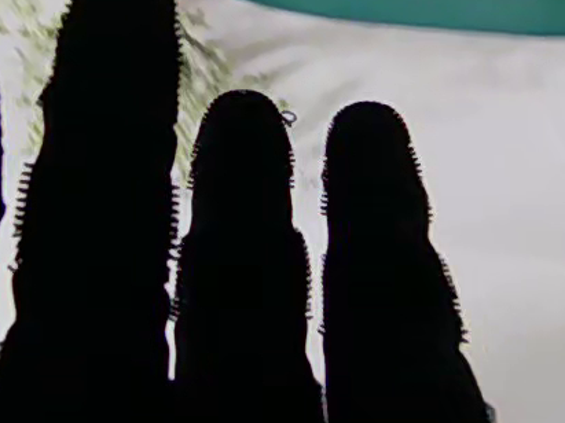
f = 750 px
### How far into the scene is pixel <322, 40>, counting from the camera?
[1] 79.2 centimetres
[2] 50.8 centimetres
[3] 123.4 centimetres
[2]

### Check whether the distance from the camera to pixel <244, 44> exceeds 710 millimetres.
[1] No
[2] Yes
[1]

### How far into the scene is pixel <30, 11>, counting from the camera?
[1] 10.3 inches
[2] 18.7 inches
[2]

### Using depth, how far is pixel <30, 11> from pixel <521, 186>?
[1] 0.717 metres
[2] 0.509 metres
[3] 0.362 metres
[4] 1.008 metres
[3]

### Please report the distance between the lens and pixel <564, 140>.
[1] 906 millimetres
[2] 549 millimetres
[2]

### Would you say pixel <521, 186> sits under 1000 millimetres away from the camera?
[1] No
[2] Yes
[2]

